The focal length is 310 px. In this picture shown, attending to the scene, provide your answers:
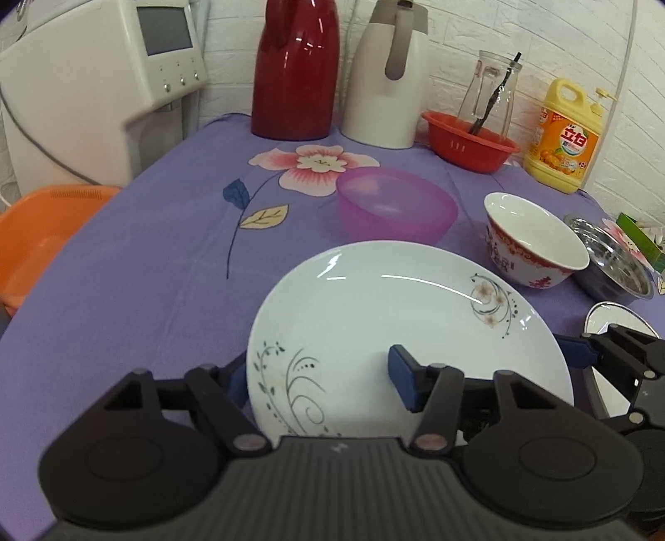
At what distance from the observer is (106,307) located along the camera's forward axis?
16.0 centimetres

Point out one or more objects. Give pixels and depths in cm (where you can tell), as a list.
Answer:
- red-and-white porcelain bowl [532,246]
- yellow detergent bottle [565,137]: 45.6 cm
- pink plastic bowl [395,208]: 28.2 cm

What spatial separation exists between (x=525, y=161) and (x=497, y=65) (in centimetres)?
25.5

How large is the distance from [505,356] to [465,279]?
2.14 inches

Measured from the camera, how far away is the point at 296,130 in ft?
1.436

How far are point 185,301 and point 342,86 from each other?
48.1 cm

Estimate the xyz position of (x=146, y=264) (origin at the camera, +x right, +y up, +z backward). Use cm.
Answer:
(-14.5, 0.9, -19.5)

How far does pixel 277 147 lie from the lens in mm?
395

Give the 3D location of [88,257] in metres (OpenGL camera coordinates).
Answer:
(-0.206, 0.015, -0.186)

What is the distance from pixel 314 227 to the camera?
260 mm

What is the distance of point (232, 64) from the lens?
19.16 inches

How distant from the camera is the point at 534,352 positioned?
0.157 metres

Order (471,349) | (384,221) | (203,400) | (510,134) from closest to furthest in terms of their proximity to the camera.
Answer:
1. (203,400)
2. (471,349)
3. (384,221)
4. (510,134)

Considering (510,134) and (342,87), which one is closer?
(342,87)

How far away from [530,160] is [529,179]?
0.192ft

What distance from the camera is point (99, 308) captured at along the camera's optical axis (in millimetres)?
158

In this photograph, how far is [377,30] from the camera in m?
0.351

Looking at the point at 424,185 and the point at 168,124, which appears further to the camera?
the point at 168,124
